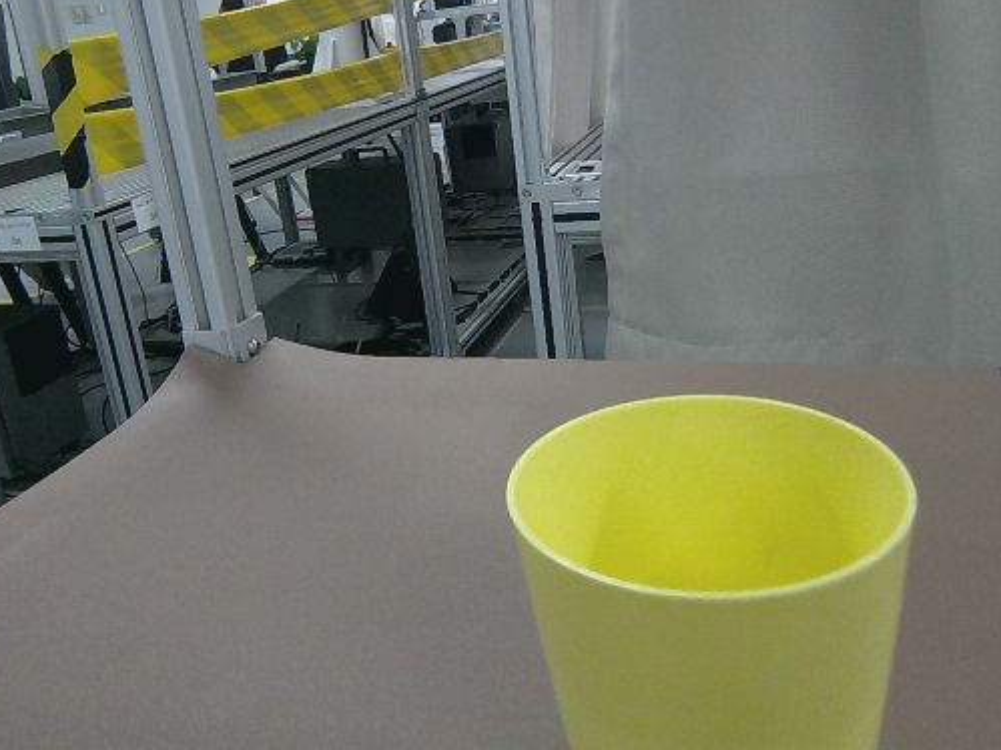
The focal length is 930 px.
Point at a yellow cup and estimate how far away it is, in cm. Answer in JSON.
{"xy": [715, 540], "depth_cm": 21.8}
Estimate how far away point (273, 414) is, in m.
0.45
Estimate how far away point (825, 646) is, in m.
0.15
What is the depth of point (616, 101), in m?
0.99
